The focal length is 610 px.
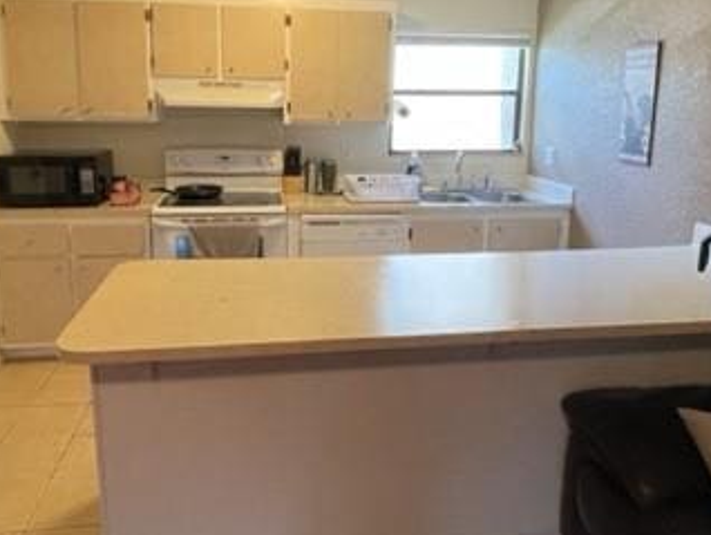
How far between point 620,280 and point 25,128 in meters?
3.56

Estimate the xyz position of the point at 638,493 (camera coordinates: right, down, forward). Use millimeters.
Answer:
(752, 587, 1742)

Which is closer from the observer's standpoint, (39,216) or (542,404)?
(542,404)

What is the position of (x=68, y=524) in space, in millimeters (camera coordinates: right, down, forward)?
(-1036, 905, 2303)

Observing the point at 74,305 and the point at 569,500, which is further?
the point at 74,305

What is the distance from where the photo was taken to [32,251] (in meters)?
3.45

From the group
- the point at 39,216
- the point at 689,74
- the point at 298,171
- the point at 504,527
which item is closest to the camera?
the point at 504,527

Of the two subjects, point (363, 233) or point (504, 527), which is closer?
point (504, 527)

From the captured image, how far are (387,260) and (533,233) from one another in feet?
5.93

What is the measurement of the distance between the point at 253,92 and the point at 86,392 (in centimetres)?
197

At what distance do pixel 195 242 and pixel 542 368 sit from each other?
7.07 ft

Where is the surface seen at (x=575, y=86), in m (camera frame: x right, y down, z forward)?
(1.38, -1.15, 3.76)

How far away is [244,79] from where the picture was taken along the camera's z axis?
3.72 metres

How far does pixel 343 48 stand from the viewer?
12.4ft

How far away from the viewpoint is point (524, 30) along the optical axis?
4.18 meters

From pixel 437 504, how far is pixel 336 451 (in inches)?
16.1

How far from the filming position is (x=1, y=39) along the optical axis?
3410 mm

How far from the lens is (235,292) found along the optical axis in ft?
6.74

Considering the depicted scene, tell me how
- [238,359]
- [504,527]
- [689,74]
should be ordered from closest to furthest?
[238,359]
[504,527]
[689,74]

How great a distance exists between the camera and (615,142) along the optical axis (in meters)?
3.36

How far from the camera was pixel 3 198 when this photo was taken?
3.45 meters

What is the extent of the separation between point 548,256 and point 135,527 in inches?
70.7

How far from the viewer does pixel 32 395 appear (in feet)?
10.6
